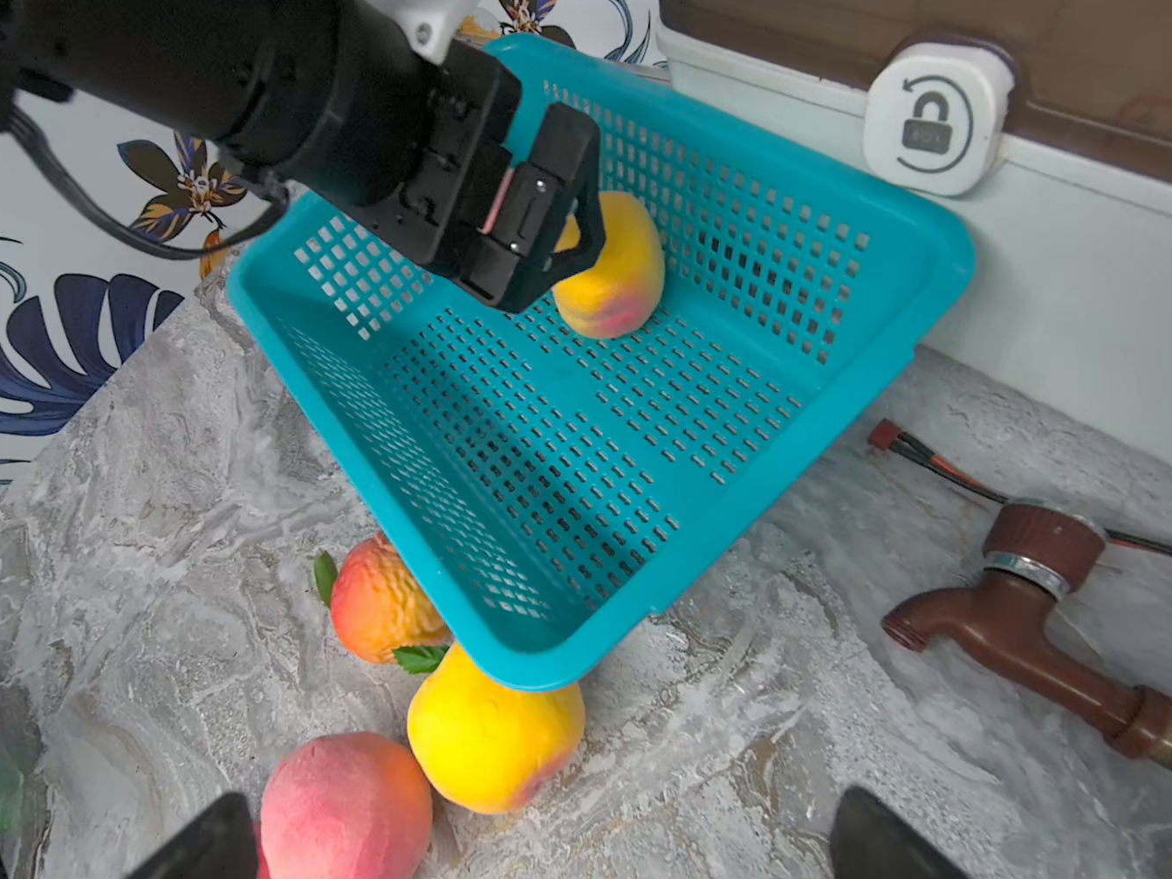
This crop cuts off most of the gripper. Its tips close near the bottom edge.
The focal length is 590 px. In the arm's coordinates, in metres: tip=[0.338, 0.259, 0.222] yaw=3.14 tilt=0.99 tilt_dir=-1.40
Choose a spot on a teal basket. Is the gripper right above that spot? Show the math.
Teal basket: at (560, 468)
Spot straight below the gripper: (666, 835)
Offset right in the image ≈ -0.048 m
Offset up in the image ≈ 0.191 m
Image right, in the arm's axes = (cos(yaw), sin(yaw)) = (cos(3.14), sin(3.14)) = (-1.000, 0.002)
Image up, in the arm's axes = (-sin(yaw), cos(yaw)) = (-0.002, -1.000)
Move = offset right × image right + offset up × image up = -0.048 × (-1.000, 0.002) + 0.191 × (-0.002, -1.000) = (0.048, -0.191) m
Target = tip + move = (0.338, 0.259) + (0.048, -0.191) = (0.386, 0.068) m
Distance to move = √(0.048² + (-0.191)²) = 0.197 m
Lined up (within 0.02 m)? 0.197 ≥ 0.02, so no
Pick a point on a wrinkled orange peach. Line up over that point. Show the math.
Wrinkled orange peach: at (386, 617)
Spot straight below the gripper: (666, 835)
Offset right in the image ≈ -0.129 m
Offset up in the image ≈ 0.091 m
Image right, in the arm's axes = (cos(yaw), sin(yaw)) = (cos(3.14), sin(3.14)) = (-1.000, 0.002)
Image up, in the arm's axes = (-sin(yaw), cos(yaw)) = (-0.002, -1.000)
Move = offset right × image right + offset up × image up = -0.129 × (-1.000, 0.002) + 0.091 × (-0.002, -1.000) = (0.129, -0.091) m
Target = tip + move = (0.338, 0.259) + (0.129, -0.091) = (0.467, 0.168) m
Distance to move = √(0.129² + (-0.091)²) = 0.158 m
Already lined up (within 0.02 m)? 0.158 ≥ 0.02, so no
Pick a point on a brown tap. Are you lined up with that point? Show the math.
Brown tap: at (1043, 548)
Spot straight below the gripper: (666, 835)
Offset right in the image ≈ 0.170 m
Offset up in the image ≈ 0.100 m
Image right, in the arm's axes = (cos(yaw), sin(yaw)) = (cos(3.14), sin(3.14)) = (-1.000, 0.002)
Image up, in the arm's axes = (-sin(yaw), cos(yaw)) = (-0.002, -1.000)
Move = offset right × image right + offset up × image up = 0.170 × (-1.000, 0.002) + 0.100 × (-0.002, -1.000) = (-0.170, -0.100) m
Target = tip + move = (0.338, 0.259) + (-0.170, -0.100) = (0.168, 0.159) m
Distance to move = √((-0.170)² + (-0.100)²) = 0.197 m
Lined up (within 0.02 m)? 0.197 ≥ 0.02, so no
